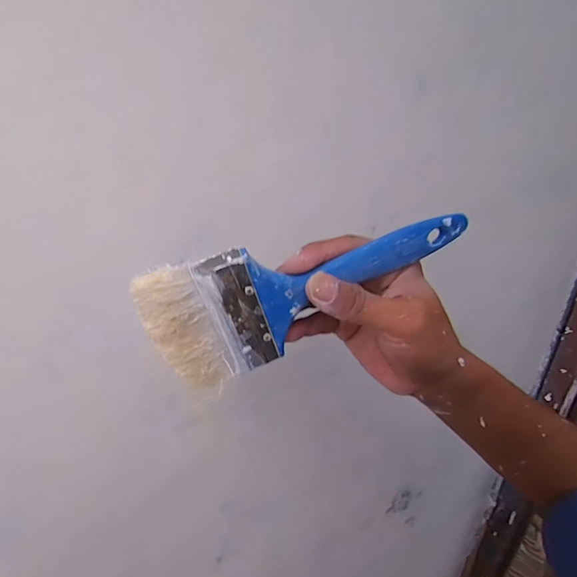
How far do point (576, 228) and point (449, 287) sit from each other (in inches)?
9.40

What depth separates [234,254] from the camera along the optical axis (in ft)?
0.693

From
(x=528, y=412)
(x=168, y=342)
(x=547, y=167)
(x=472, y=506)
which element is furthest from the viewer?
(x=472, y=506)

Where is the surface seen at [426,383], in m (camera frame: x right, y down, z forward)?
(0.086, 0.060, 0.258)

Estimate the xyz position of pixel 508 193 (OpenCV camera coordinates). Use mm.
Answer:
(375, -162, 702)

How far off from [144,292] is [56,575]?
359 mm

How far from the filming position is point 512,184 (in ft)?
2.275

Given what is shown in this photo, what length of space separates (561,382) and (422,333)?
0.645 metres

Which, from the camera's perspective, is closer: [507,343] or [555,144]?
[555,144]

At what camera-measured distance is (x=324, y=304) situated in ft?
0.729

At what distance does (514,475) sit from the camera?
32.9 cm

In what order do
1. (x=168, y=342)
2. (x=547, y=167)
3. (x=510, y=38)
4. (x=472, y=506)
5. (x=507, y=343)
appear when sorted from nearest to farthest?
(x=168, y=342)
(x=510, y=38)
(x=547, y=167)
(x=507, y=343)
(x=472, y=506)

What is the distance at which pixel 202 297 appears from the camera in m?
0.212

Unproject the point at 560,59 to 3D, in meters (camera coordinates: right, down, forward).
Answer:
(0.355, -0.299, 0.539)

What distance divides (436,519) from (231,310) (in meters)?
0.932

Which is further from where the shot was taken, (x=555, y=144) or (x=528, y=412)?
(x=555, y=144)

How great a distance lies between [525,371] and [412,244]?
65.8 cm

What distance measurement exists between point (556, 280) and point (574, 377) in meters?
0.171

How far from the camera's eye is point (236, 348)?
0.760ft

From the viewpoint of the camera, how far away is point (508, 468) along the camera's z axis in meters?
0.329

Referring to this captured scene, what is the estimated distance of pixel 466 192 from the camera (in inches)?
30.07

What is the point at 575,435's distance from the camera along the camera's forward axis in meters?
0.323
